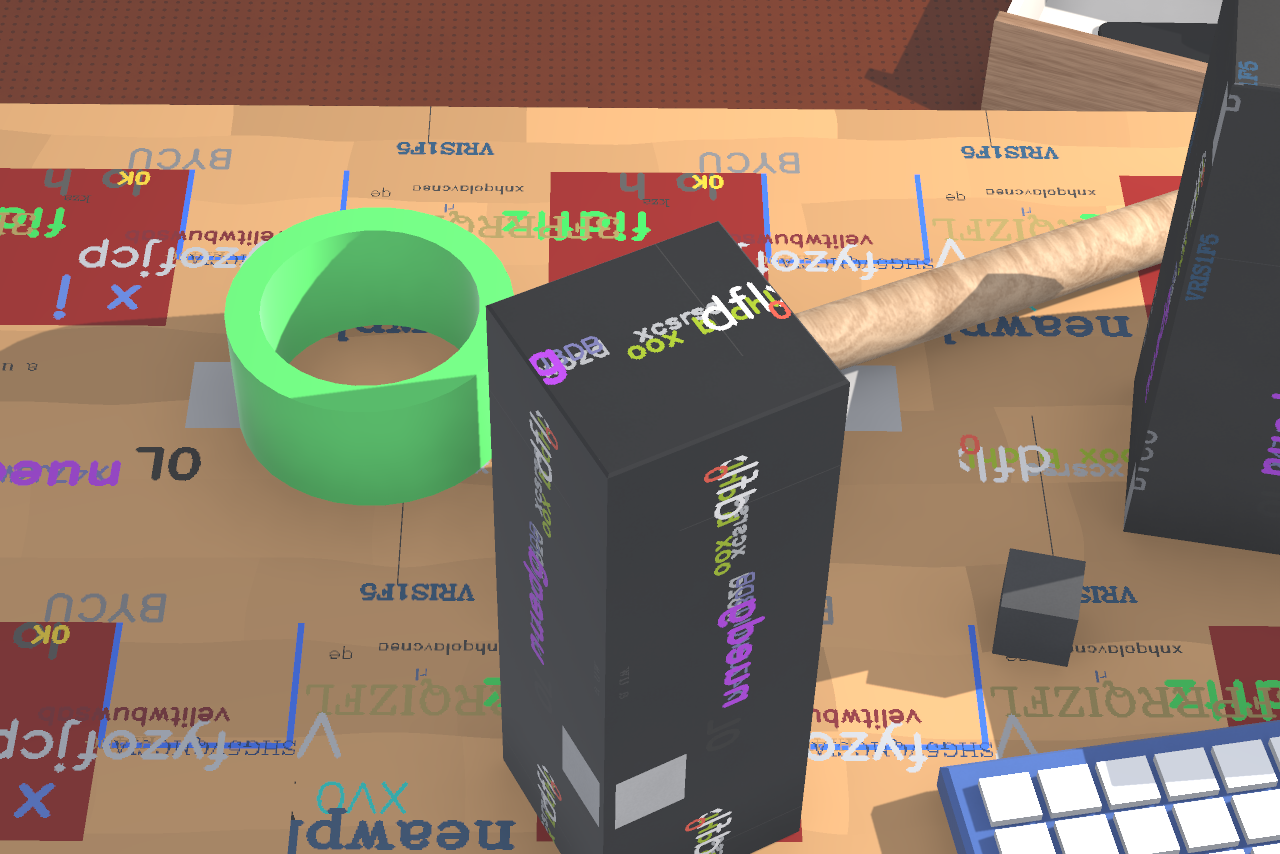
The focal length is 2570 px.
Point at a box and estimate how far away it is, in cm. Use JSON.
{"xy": [661, 547], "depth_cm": 66.1}
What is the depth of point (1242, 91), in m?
0.741
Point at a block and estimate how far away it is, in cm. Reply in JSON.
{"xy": [1039, 607], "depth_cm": 83.5}
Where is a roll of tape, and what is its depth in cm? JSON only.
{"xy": [346, 293], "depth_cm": 93.6}
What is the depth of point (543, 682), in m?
0.746
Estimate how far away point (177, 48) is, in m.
2.019
